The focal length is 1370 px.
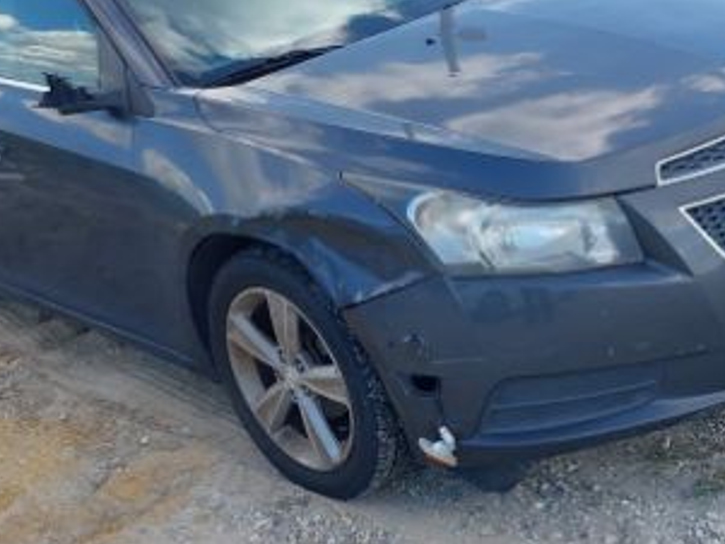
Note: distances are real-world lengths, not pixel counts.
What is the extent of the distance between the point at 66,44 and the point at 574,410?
2.03 meters

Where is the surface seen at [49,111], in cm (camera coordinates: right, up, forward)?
(-99, 50, 429)

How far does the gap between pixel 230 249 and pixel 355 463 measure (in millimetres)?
673

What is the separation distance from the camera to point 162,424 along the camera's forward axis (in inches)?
179

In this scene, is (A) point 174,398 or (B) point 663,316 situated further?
(A) point 174,398

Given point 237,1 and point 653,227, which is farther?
point 237,1

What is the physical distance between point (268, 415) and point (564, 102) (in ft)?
4.00

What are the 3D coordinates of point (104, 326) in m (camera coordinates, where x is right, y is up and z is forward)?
(-0.84, -0.18, 4.46)

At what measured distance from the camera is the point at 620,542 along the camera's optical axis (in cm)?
340

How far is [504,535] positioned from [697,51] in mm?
1356

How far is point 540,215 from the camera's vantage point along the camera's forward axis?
313 cm

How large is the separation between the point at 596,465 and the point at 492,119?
103 cm

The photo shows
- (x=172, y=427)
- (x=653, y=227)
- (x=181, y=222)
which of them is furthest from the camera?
(x=172, y=427)

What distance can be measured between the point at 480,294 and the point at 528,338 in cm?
15

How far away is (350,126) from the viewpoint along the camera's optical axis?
3421mm

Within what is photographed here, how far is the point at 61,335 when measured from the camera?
5.50 metres

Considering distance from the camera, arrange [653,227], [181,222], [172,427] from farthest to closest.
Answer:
[172,427] → [181,222] → [653,227]

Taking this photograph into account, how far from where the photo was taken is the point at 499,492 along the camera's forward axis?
365 centimetres

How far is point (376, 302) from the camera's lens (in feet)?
10.8

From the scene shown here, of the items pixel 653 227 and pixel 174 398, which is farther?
pixel 174 398

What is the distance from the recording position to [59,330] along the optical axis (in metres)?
5.56

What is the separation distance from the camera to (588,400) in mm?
3237

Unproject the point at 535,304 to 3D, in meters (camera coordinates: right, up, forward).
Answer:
(0.40, -0.07, 3.14)
